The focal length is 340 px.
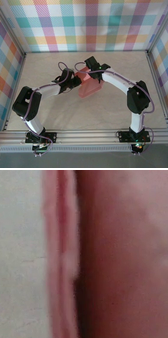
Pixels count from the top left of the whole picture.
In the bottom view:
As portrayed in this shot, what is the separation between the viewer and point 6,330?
164mm

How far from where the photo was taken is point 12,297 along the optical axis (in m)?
0.168

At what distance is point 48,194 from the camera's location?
19.1 cm

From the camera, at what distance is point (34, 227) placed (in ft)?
0.593

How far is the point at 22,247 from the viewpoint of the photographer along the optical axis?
0.573 ft

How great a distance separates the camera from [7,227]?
17.0cm

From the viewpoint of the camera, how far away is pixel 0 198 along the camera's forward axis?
0.169m

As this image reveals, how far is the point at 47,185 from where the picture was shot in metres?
0.189

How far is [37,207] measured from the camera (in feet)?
0.601
